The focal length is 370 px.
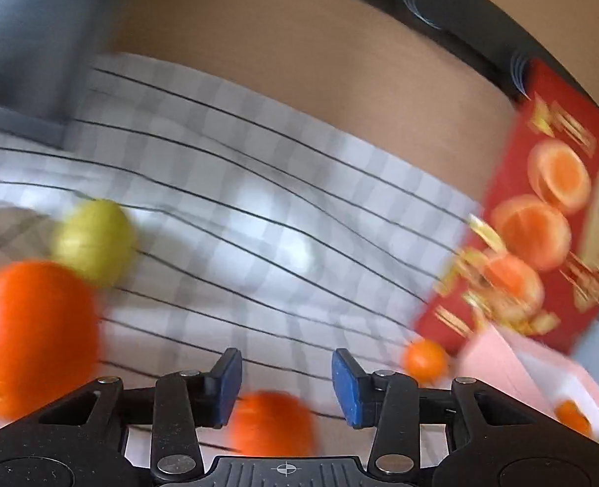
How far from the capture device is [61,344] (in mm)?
126

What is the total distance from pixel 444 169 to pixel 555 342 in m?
0.250

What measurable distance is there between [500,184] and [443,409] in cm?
32.5

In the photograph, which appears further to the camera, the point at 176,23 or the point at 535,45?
the point at 535,45

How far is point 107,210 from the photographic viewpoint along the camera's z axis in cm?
22.2

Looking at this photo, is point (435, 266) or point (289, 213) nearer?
point (289, 213)

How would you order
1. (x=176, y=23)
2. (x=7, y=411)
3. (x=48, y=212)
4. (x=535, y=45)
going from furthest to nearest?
1. (x=535, y=45)
2. (x=176, y=23)
3. (x=48, y=212)
4. (x=7, y=411)

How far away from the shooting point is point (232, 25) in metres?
0.317

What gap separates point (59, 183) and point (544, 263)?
0.482m

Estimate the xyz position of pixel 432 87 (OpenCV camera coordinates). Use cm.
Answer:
(14.7, -17.3, 36.5)

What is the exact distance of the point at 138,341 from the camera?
8.25 inches

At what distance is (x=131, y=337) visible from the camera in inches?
8.27

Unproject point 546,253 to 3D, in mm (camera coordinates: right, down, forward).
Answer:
(266, 6, 335)

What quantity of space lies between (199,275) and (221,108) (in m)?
0.170

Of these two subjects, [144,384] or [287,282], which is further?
[287,282]

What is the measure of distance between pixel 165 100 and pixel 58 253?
19.2 cm

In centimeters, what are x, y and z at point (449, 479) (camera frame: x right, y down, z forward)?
(2.7, 4.1, 5.2)

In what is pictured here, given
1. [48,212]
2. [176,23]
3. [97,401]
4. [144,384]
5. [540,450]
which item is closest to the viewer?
[540,450]

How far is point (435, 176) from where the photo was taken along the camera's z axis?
0.401 meters

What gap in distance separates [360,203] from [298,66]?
0.523ft

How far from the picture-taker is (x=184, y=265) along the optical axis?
282 millimetres

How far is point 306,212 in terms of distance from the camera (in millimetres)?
341

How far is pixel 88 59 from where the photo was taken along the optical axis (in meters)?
0.189
